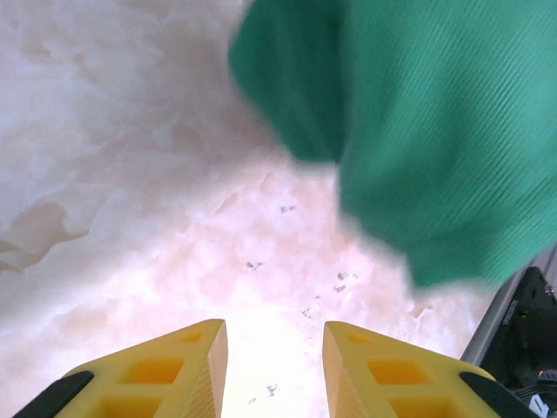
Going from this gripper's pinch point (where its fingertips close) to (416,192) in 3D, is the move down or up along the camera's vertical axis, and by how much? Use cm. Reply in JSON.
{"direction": "up", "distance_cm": 4.0}

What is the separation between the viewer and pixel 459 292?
1.159ft

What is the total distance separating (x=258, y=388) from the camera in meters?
0.219

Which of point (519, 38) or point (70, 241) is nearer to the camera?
point (519, 38)

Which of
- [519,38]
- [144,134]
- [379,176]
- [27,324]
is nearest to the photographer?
[519,38]

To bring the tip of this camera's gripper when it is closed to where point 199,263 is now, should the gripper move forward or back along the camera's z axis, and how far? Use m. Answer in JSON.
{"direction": "forward", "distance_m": 0.125}

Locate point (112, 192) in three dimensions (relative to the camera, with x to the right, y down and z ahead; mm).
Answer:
(-95, -11, 202)

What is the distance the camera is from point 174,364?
70 mm

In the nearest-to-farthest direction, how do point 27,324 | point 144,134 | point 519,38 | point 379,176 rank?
point 519,38 < point 379,176 < point 27,324 < point 144,134

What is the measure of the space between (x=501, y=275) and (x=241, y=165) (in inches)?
7.32

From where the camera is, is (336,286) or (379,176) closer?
(379,176)

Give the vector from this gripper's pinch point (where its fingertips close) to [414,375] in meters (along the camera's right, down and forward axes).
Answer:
(0.028, -0.001, -0.025)

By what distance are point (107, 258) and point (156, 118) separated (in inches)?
3.77

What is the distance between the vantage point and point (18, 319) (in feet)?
0.542

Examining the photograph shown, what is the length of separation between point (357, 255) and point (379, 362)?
8.93 inches

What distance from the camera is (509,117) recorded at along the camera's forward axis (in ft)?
0.271

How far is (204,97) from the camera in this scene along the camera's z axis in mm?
251

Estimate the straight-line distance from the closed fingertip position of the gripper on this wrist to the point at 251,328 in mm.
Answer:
140

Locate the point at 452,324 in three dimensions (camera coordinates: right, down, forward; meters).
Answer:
(0.179, 0.111, 0.337)

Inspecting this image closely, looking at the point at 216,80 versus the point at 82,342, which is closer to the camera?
the point at 82,342

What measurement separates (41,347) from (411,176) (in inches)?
7.29

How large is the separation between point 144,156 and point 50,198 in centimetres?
5.8

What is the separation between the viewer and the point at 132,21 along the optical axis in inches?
9.25

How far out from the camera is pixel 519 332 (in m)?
0.375

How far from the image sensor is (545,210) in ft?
0.290

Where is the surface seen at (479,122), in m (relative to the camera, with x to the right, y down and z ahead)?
(0.052, -0.022, 0.085)

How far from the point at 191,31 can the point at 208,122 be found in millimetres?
75
